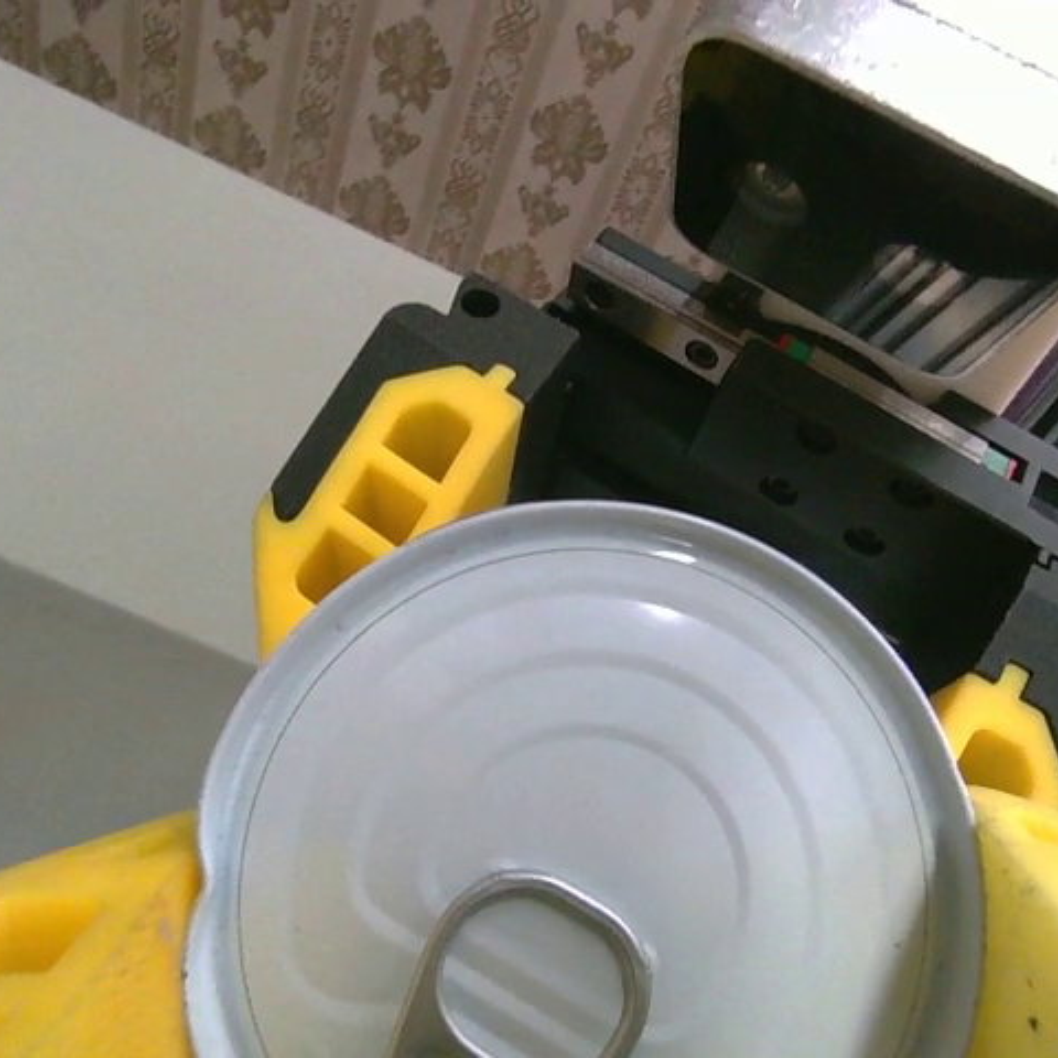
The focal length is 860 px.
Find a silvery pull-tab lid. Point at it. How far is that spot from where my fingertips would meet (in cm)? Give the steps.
Where the fingertips would meet: at (592, 844), depth ≈ 9.4 cm
Silvery pull-tab lid: at (585, 754), depth ≈ 8.1 cm
Ahead = object depth - fingertip depth = 8.1 - 9.4 = -1.3 cm
Right of the fingertips ≈ -0.1 cm
Down from the fingertips ≈ -1.3 cm
Total distance = √(ahead² + right² + down²) = √((-1.3)² + (-0.1)² + (-1.3)²) = 1.8 cm
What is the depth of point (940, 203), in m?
0.081
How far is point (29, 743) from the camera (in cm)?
22.5
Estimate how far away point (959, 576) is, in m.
0.133
